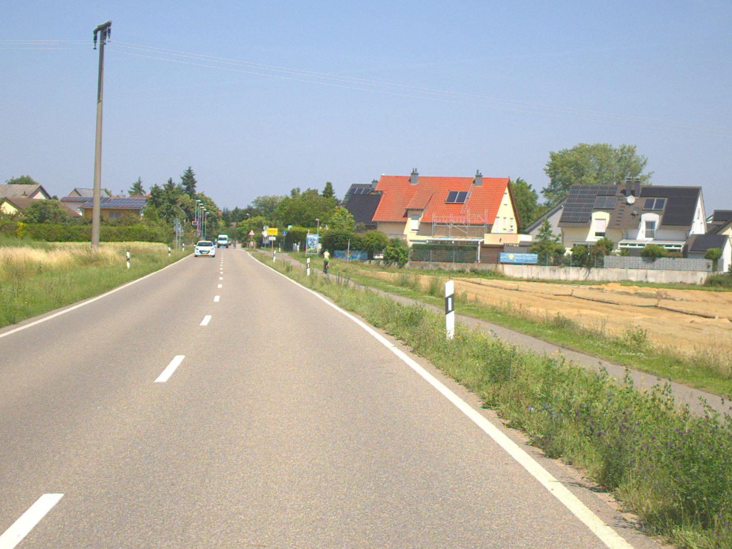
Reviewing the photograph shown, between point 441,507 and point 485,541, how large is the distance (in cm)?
106

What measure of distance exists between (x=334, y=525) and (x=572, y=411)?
5.04 meters

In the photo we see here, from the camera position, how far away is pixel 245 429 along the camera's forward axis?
13.3 meters

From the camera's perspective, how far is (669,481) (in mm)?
9547

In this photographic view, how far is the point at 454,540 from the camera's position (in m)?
8.37

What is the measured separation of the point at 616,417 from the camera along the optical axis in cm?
1214

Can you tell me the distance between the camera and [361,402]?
51.8 feet

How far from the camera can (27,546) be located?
8.19 metres

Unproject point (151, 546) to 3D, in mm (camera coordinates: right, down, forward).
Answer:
(-1090, 1367, 8234)

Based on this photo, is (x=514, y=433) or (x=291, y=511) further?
(x=514, y=433)

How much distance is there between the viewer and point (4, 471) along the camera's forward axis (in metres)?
10.7

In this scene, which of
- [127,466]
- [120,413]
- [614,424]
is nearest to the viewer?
[127,466]

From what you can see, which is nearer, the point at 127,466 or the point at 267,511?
the point at 267,511

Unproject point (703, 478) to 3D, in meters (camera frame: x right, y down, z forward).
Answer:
(1.73, 1.04, 8.36)

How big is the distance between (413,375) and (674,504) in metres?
10.1

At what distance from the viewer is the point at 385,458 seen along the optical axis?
11630 millimetres

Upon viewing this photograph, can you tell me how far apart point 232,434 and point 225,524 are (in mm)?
4055

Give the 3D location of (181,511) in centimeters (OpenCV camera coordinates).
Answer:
(-104, 133, 921)

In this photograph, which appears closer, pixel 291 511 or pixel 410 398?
pixel 291 511

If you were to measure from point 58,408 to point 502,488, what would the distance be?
18.7 ft

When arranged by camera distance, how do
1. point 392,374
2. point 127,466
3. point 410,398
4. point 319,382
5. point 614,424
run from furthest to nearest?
point 392,374 → point 319,382 → point 410,398 → point 614,424 → point 127,466

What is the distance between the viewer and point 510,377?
660 inches

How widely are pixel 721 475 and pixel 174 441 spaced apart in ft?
17.2
